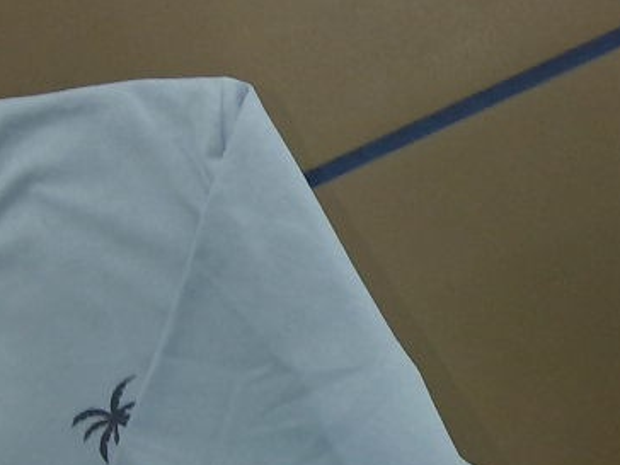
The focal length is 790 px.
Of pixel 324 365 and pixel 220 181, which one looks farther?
pixel 220 181

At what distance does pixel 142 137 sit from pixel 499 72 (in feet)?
0.632

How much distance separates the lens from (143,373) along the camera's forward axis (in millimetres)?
405

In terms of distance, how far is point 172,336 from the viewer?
40.7cm

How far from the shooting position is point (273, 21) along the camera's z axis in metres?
0.432

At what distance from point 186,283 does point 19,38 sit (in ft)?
0.565

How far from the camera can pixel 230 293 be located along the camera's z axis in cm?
40.5

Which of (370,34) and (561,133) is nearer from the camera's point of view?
(561,133)

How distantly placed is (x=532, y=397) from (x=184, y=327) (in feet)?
0.580

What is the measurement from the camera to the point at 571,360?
0.374 m

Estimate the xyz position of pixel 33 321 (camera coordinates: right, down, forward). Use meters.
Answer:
(-0.143, 0.046, 0.421)

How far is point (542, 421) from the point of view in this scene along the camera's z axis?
37.1 centimetres

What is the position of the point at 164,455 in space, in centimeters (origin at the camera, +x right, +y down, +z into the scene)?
(-7.1, 11.0, 39.5)

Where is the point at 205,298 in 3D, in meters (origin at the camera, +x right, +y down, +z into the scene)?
(-0.053, 0.034, 0.407)

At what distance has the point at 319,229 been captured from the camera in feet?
1.327

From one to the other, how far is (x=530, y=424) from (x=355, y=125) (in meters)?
0.176

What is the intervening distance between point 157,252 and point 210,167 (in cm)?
5.2

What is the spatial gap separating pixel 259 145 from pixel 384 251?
86 mm

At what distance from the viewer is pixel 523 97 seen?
1.317 ft

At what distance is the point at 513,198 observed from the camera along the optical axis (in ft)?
1.288
